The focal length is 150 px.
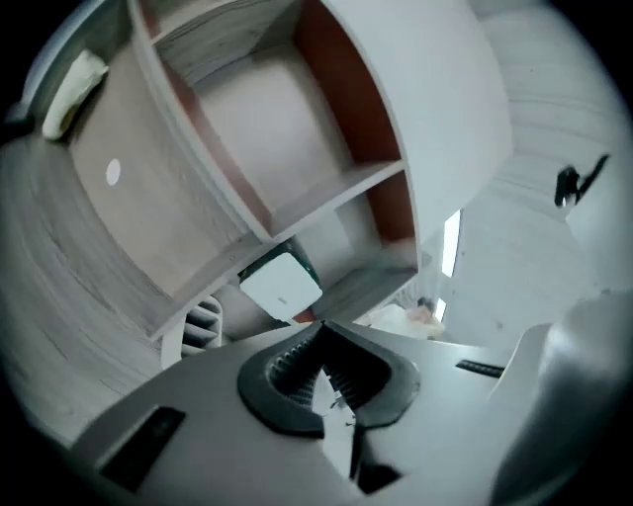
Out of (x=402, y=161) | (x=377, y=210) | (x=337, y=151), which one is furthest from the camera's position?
(x=377, y=210)

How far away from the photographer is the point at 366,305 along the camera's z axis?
12.77 inches

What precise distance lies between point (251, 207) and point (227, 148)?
0.15 m

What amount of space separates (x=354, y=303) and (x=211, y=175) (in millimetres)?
360

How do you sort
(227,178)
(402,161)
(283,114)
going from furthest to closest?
(283,114) > (402,161) > (227,178)

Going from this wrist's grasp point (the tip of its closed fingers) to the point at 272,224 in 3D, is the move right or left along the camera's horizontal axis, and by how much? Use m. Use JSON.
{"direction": "left", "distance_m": 0.077}

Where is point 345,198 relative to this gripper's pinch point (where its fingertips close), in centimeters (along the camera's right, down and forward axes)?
(2.6, -11.9, 6.7)

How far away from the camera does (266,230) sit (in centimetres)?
17.0

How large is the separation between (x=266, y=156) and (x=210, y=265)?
235 mm

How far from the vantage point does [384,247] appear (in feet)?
1.31

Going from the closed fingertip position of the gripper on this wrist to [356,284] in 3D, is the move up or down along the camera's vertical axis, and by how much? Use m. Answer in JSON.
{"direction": "down", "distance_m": 0.034}

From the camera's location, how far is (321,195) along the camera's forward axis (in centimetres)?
21.1

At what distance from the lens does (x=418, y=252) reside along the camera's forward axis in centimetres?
27.0

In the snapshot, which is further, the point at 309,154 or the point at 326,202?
the point at 309,154

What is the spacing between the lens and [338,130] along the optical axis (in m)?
0.24

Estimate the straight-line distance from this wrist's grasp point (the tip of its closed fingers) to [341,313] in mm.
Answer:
256

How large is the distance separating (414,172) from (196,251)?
566 mm

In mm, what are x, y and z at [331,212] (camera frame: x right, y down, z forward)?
(29, -82, 316)

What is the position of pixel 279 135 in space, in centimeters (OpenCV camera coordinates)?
(-6.9, -20.6, 22.3)

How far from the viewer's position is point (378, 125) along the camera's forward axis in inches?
6.48

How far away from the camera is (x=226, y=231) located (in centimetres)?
27.0

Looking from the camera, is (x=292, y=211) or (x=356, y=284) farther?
(x=356, y=284)

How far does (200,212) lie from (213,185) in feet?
0.20

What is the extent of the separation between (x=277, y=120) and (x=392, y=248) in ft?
1.24

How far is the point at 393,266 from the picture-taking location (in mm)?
361

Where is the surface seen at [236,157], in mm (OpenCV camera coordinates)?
(-144, -166, 220)
